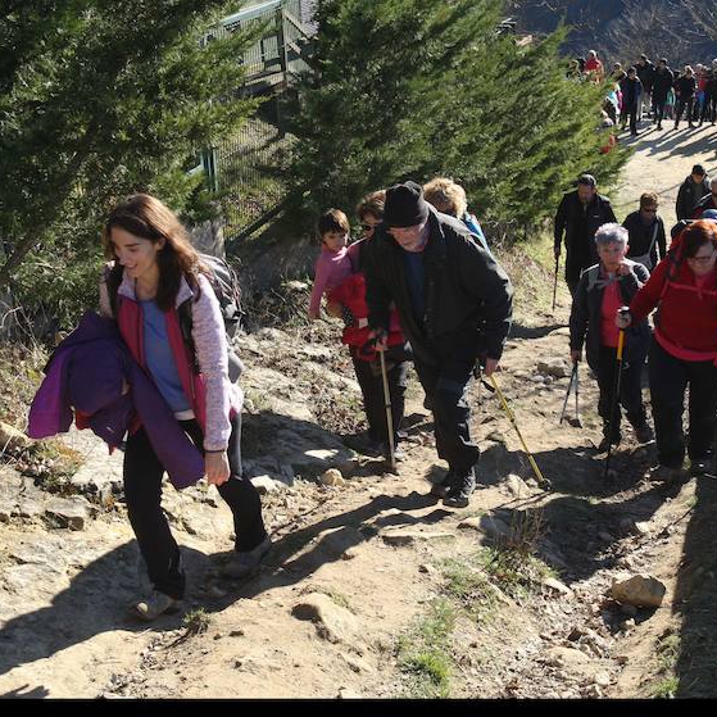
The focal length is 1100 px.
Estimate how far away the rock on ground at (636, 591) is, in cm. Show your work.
Opposite edges: (610, 587), (665, 594)
Actual span: about 30.6 cm
Span in the image = sqrt((665 - 610)^2 + (594 - 587)^2) = 55 px
Distance = focal length * actual span / span in the image = 1100 * 30.6 / 55 = 612.0 cm
